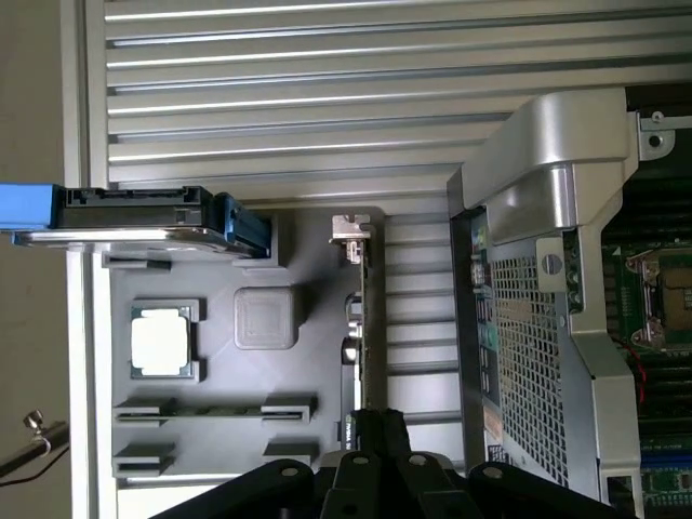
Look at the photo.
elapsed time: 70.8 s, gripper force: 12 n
Taking 51 centimeters as the threshold, is the spot at pixel [667, 22] beyond it from the camera? Answer yes or no.
Answer: no
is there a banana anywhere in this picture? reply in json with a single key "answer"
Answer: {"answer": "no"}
please estimate depth for the gpu near [359, 324]
[cm] Just the number.
Answer: 26.1
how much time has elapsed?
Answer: 70.8 s
Taking depth into account, what's the distance between the gpu near [359, 324] and the spot at pixel [51, 307]? [cm] Just the number.
Answer: 127.0
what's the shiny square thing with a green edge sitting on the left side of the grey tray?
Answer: a processor chip
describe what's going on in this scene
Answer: a black gripper reaches in from the bottom over a grey tray holding computer parts, all on a ridged metal surface. an open metal chassis with a perforated panel and circuit boards sits on the right.
Is the spot at pixel [294, 322] further away from the camera than the spot at pixel [145, 108]? Answer yes or no.
Answer: no
